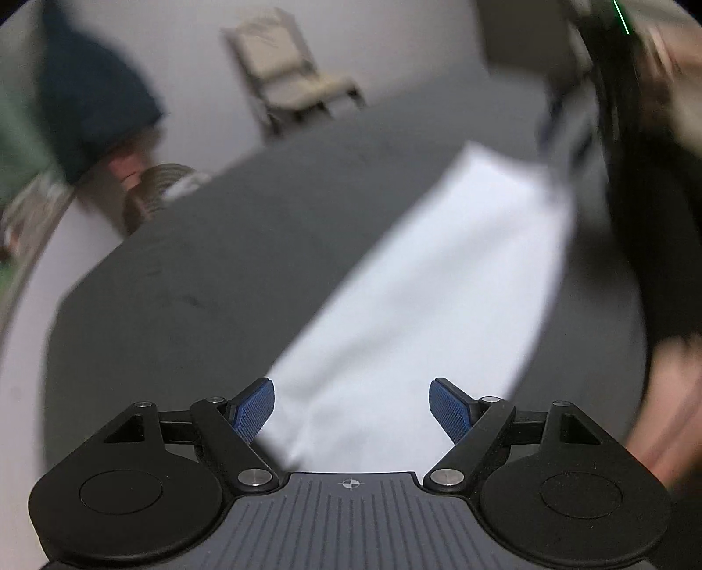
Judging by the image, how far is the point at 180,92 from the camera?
1.271 metres

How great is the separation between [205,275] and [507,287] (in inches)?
17.99

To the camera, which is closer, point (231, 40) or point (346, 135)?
point (346, 135)

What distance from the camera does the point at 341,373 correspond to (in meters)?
0.337

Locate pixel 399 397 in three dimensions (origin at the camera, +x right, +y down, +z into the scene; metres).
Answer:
(0.046, 0.090, 0.303)

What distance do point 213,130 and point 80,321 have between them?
1.386m

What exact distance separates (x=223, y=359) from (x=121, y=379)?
0.661 feet

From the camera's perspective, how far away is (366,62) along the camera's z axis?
5.524 feet

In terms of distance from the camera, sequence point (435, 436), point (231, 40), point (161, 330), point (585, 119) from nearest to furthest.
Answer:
point (435, 436)
point (161, 330)
point (585, 119)
point (231, 40)

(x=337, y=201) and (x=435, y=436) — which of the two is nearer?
(x=435, y=436)

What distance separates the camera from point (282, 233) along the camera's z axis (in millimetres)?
528

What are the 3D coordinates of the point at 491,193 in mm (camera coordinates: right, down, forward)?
(228, -180, 479)

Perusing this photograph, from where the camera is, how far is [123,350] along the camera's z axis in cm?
44.7

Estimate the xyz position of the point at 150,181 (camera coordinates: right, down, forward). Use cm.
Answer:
(-105.2, -64.0, 140.2)

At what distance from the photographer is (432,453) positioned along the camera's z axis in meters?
0.260

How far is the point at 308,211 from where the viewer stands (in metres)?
0.551

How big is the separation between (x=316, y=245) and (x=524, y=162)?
422 mm

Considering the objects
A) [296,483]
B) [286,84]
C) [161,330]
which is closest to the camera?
[296,483]

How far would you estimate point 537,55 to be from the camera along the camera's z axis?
1.638 meters

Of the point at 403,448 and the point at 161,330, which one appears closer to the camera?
the point at 403,448

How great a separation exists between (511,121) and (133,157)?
4.697 ft

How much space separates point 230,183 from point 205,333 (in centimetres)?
47.5

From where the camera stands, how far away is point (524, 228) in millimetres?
413
